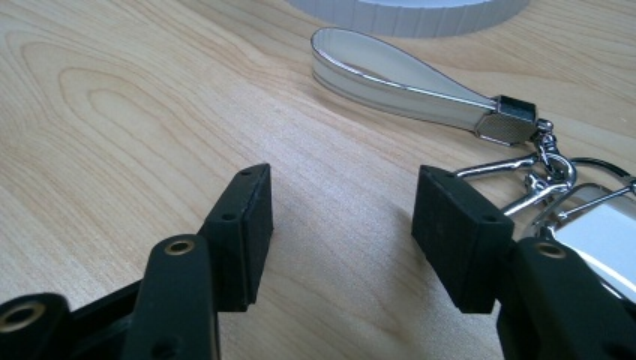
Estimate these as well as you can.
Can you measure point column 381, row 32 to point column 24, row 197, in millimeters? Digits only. 160
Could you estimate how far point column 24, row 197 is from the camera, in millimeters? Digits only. 114
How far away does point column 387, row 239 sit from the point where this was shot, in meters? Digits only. 0.11
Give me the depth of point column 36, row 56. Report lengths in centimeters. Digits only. 15
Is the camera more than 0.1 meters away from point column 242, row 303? no
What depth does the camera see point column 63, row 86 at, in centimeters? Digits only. 14
